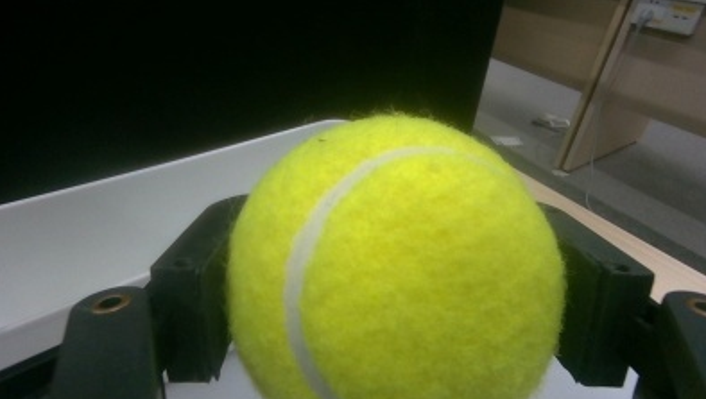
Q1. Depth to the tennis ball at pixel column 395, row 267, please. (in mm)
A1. 60 millimeters

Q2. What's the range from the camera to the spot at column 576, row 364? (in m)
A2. 0.077 meters

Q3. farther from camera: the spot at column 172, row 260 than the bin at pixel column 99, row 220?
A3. no

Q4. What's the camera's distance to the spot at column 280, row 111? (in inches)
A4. 46.6 inches

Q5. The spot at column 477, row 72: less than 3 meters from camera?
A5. yes

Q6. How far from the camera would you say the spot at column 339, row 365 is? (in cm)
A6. 6.0 centimeters

